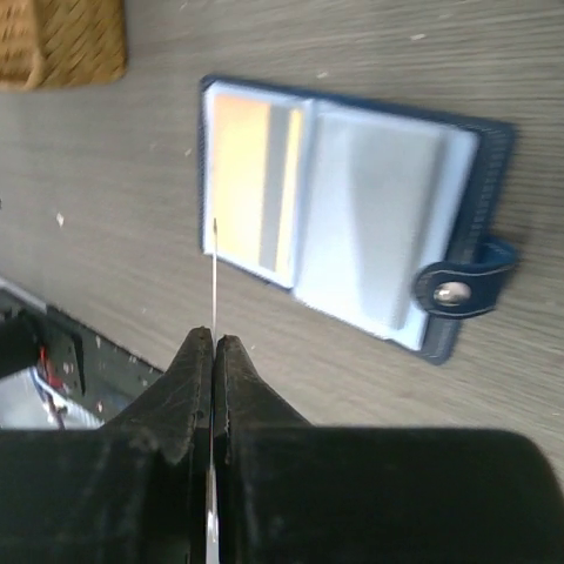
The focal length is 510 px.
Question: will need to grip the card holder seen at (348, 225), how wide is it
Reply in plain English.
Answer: I'd put it at 9.9 centimeters.

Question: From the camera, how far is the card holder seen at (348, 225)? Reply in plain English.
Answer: Around 22.7 centimeters.

